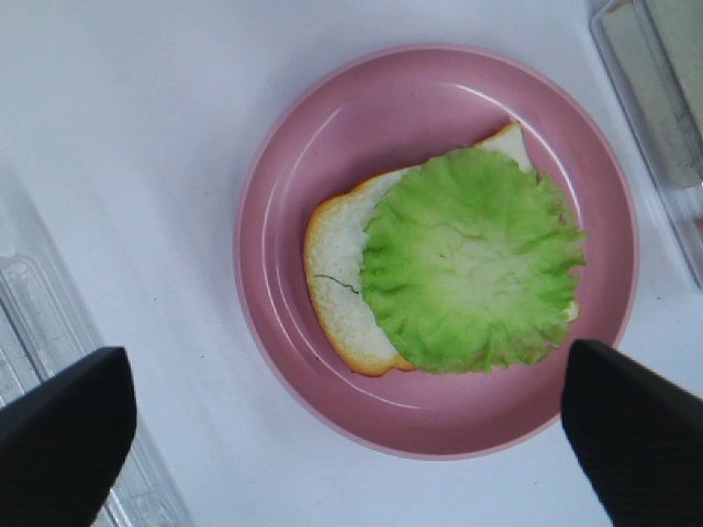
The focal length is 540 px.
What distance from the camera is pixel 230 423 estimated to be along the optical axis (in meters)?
0.29

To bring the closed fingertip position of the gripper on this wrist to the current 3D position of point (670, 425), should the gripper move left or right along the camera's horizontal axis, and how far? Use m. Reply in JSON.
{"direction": "right", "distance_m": 0.051}

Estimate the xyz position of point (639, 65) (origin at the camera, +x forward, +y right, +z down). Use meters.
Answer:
(0.292, 0.155, -0.093)

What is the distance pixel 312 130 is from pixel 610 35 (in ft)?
0.58

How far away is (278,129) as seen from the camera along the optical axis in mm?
266

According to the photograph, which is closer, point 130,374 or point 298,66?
point 130,374

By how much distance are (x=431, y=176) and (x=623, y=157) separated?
12.3cm

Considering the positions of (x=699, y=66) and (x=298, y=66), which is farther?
(x=298, y=66)

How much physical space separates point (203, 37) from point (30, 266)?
0.491 ft

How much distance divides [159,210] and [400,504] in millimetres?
208

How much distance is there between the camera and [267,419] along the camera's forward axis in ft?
0.97

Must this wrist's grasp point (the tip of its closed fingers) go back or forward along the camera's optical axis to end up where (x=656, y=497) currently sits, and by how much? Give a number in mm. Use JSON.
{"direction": "back", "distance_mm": 30}

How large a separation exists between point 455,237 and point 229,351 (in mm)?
135

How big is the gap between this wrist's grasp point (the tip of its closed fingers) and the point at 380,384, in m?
0.18

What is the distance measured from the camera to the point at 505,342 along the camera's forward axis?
0.28 m

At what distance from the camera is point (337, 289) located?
27.5 cm

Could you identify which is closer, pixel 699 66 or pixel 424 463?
pixel 699 66

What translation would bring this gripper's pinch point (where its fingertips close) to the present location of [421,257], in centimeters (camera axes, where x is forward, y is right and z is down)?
(15.7, 3.7, -2.2)

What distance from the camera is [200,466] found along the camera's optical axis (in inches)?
11.49

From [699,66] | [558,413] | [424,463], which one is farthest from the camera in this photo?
[424,463]

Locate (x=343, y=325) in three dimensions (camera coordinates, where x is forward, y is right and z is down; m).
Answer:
(0.276, -0.003, 0.044)

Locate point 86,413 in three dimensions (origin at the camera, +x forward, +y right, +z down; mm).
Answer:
(99, -48, 32)

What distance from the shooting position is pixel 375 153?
0.969 feet

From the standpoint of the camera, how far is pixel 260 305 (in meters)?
0.28

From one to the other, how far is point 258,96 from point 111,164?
3.35 inches

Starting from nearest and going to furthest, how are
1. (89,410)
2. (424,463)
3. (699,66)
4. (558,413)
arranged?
(89,410) → (699,66) → (558,413) → (424,463)

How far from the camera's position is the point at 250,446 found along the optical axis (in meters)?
0.29
